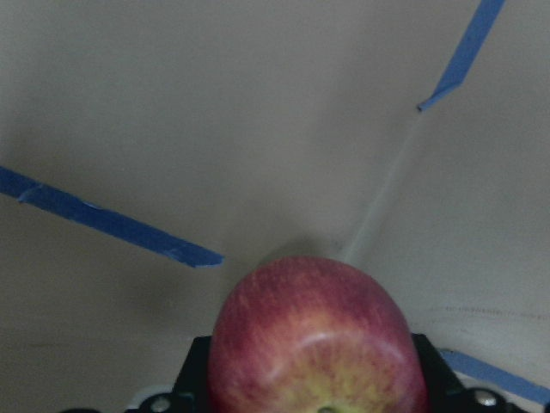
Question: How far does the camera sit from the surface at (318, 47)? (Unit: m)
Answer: 0.164 m

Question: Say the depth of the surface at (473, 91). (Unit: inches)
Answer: 6.9 in

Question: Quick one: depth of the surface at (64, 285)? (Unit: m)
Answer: 0.167 m

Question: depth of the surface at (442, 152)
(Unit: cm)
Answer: 17.9 cm

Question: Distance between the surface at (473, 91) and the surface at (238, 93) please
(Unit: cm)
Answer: 10.4 cm

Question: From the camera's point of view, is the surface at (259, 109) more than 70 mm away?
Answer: yes

